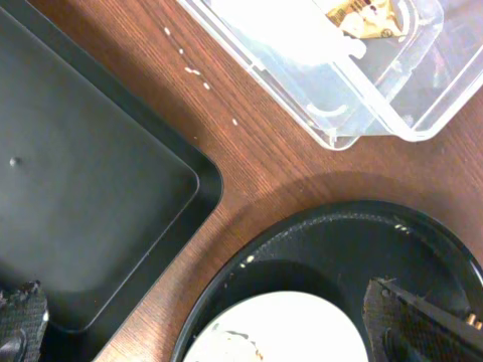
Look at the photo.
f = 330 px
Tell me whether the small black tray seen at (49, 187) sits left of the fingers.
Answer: yes
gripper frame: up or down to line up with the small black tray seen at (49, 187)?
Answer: down
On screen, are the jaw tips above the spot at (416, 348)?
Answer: yes
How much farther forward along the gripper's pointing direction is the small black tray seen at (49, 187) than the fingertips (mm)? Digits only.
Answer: 154
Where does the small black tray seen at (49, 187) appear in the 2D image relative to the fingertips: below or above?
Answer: above
